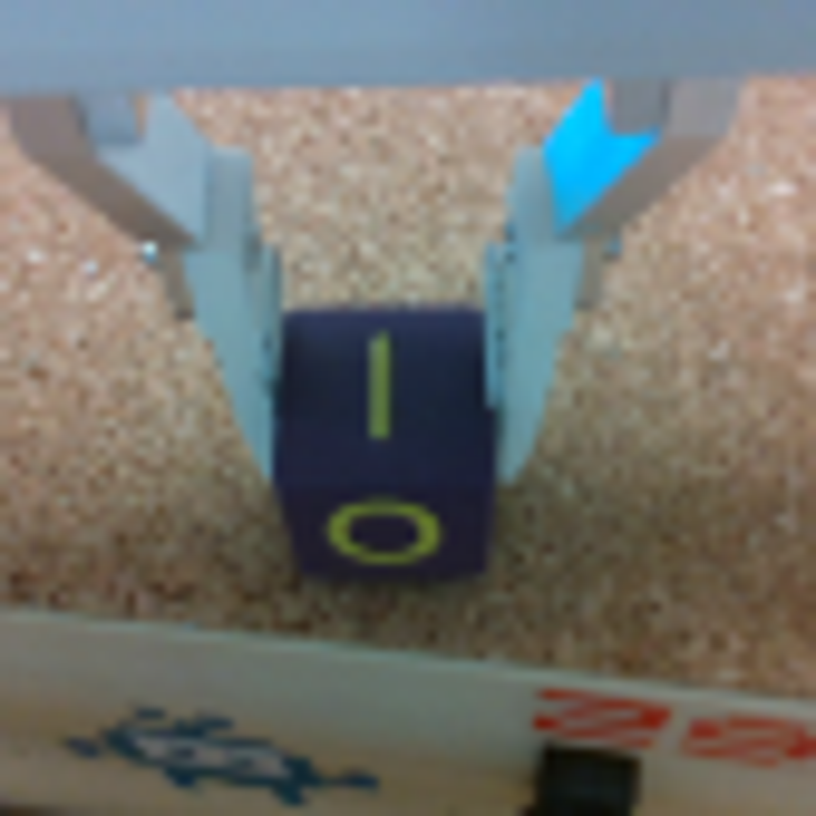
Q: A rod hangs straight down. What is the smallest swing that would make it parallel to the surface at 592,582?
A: roughly 90 deg
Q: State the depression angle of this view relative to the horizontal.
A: roughly 58 deg
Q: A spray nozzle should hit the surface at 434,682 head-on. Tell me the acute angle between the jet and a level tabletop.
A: roughly 0 deg
